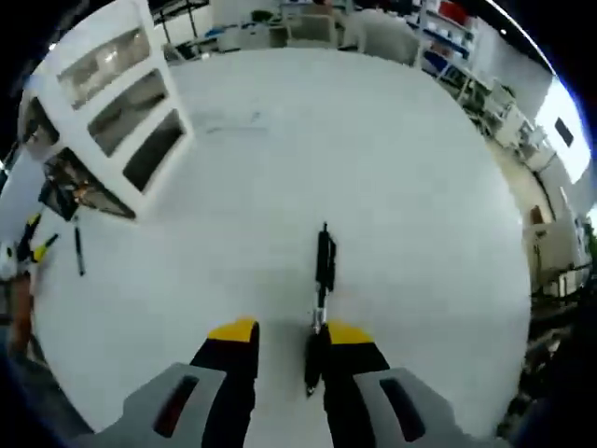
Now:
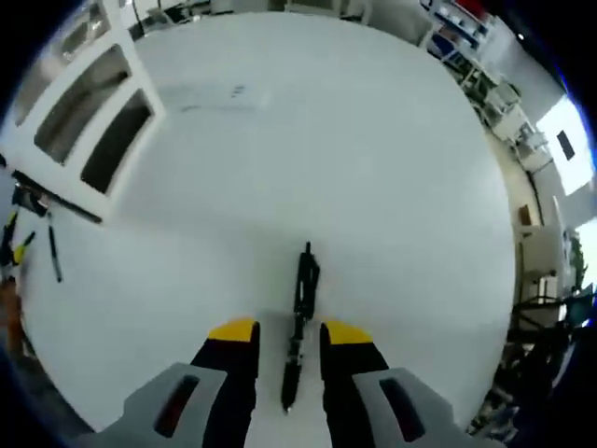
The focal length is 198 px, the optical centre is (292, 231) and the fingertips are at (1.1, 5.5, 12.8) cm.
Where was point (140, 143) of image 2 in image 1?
[173, 156]
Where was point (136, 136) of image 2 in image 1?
[170, 150]
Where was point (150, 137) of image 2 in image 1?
[182, 152]
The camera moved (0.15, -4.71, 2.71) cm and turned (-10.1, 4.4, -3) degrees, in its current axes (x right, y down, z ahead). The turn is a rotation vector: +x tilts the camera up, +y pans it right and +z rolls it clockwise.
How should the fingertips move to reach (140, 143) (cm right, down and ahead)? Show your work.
Same point in image 1: (173, 156)
Lens distortion: too large to triangulate
Estimated depth ~ 16.8 cm
Right of the camera ~ -18.4 cm
Down from the camera ~ -10.6 cm
Offset = (right, down, depth) - fingertips = (-18.4, -10.6, 16.8) - (1.1, 5.5, 12.8) = (-19.5, -16.1, 4.0) cm
Between the fingers? no
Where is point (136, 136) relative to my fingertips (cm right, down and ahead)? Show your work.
Same point in image 1: (170, 150)
Lens distortion: too large to triangulate
Estimated depth ~ 15.9 cm
Right of the camera ~ -18.5 cm
Down from the camera ~ -11.2 cm
Offset = (right, down, depth) - fingertips = (-18.5, -11.2, 15.9) - (1.1, 5.5, 12.8) = (-19.6, -16.7, 3.1) cm
Between the fingers? no
